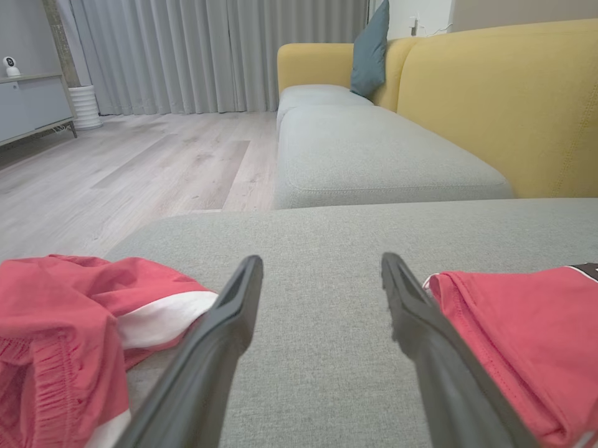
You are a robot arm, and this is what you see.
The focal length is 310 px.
Comparing the surface at 195,340 with the surface at 543,33, the object at greater depth is the surface at 543,33.
Between the surface at 545,98 and the surface at 439,375, the one that lies farther from the camera is the surface at 545,98.
From the viewpoint of this photo, the surface at 466,246 is 0.353 m away.
